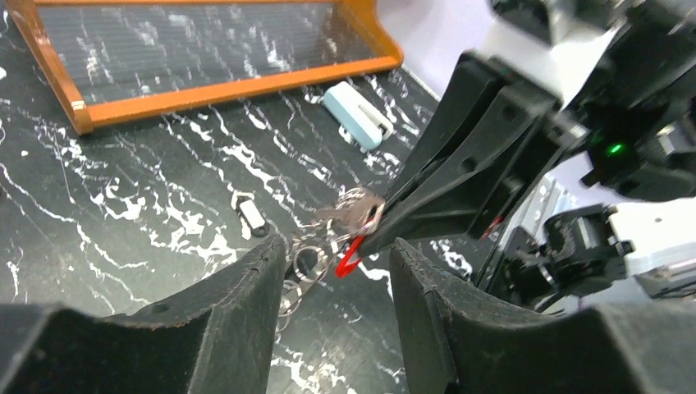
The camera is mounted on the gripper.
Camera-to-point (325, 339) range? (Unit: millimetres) around 340 mm
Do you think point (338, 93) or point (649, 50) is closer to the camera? point (649, 50)
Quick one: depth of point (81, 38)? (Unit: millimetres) around 391 mm
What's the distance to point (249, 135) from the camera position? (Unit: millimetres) around 426 mm
